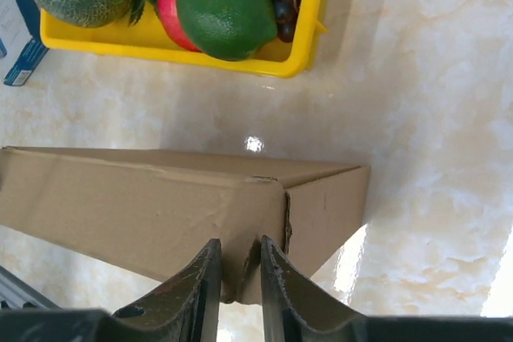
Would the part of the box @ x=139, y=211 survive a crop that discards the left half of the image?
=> no
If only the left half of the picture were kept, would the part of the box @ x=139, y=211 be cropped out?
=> no
